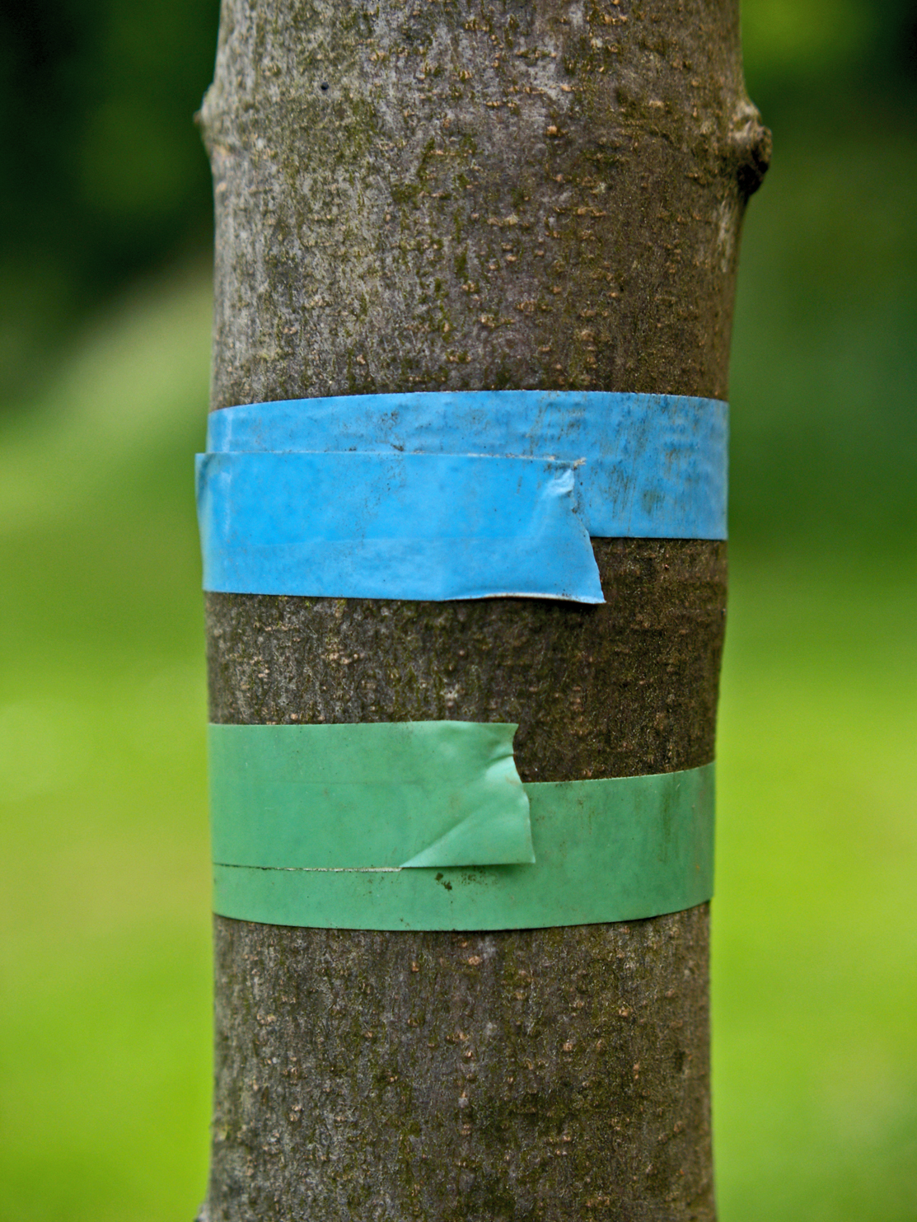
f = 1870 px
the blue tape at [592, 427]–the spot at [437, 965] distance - 9.6 cm.
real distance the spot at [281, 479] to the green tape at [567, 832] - 7.9 cm.
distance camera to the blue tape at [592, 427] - 32.3 cm.
